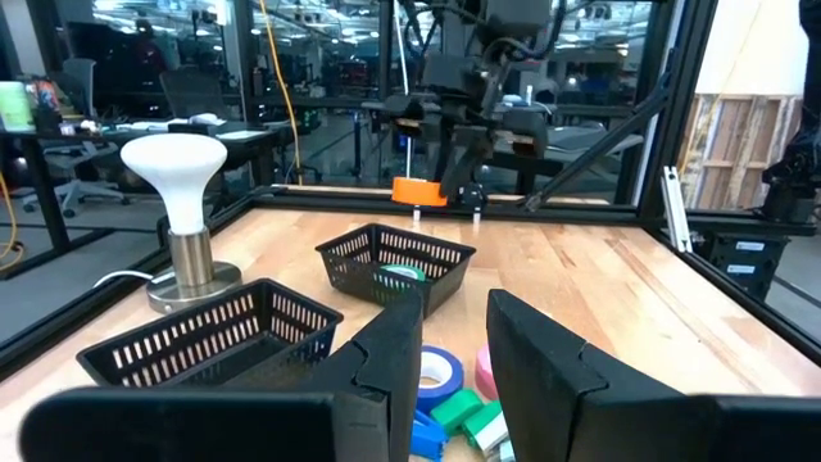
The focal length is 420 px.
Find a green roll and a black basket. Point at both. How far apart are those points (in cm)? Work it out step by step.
Green roll: pixel (452, 412), depth: about 29.6 cm
Black basket: pixel (375, 245), depth: about 56.5 cm
Offset in the image plane: about 13.9 cm
Depth offset = 56.5 - 29.6 = 26.9 cm
Straight-line distance = sqrt(offset in the image plane^2 + depth offset^2) = sqrt(13.9^2 + 26.9^2) = 30.3 cm
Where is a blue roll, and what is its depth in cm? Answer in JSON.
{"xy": [443, 370], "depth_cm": 34.4}
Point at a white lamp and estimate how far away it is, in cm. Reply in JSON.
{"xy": [175, 159], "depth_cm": 39.6}
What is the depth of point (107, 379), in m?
0.293
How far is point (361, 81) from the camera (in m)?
3.342
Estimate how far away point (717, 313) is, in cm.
47.6
